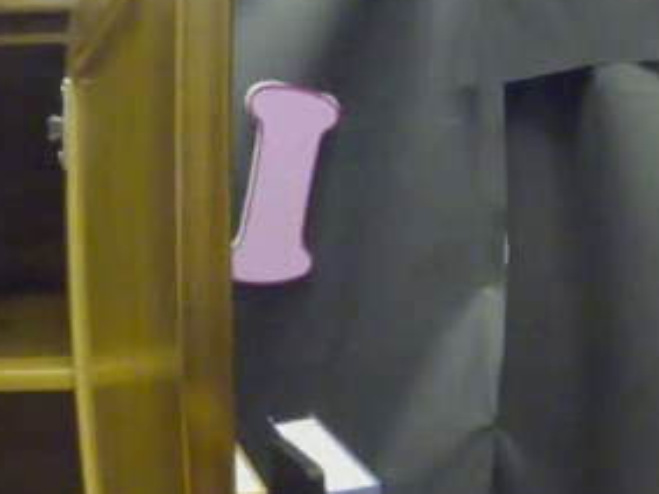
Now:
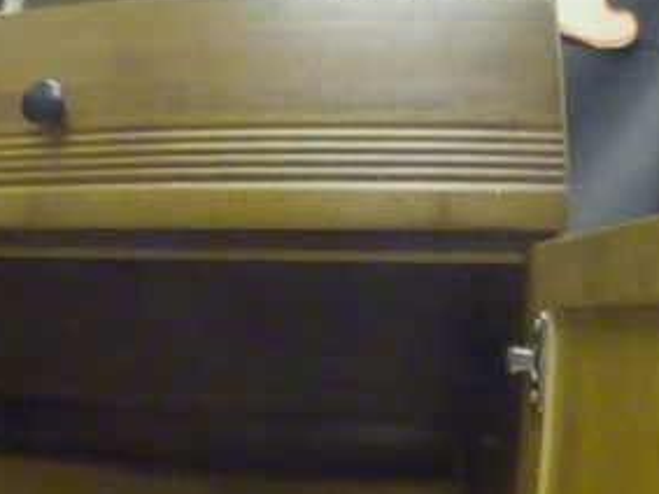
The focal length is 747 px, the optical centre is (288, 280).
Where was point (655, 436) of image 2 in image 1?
[108, 150]
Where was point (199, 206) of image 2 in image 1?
out of view
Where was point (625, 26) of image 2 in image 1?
out of view
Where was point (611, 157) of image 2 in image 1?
out of view
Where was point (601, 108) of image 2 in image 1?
out of view
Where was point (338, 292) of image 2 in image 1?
out of view
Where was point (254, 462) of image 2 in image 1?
out of view
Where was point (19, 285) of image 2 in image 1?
out of view
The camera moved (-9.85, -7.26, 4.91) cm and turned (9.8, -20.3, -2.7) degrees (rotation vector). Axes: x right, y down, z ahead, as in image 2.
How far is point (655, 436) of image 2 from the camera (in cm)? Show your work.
Same point in image 1: (108, 150)
Lens distortion: too large to triangulate
Depth ≈ 24.3 cm
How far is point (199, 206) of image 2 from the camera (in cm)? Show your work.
Same point in image 1: out of view, so can't triangulate
Depth ≈ 38.1 cm
